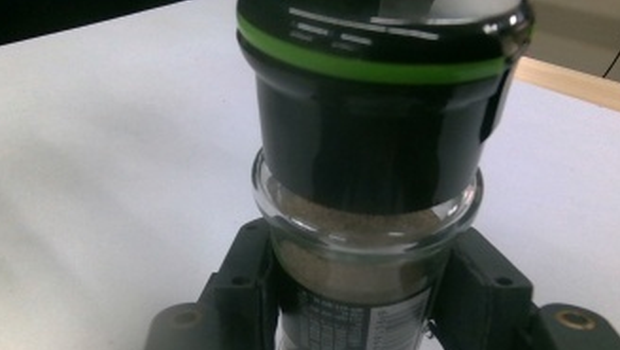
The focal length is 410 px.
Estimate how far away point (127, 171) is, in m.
0.210
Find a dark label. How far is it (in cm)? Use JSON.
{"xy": [354, 341], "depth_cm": 7.3}
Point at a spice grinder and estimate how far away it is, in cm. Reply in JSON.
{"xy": [382, 69], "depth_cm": 4.0}
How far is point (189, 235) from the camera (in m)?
0.174
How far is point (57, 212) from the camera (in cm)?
18.7
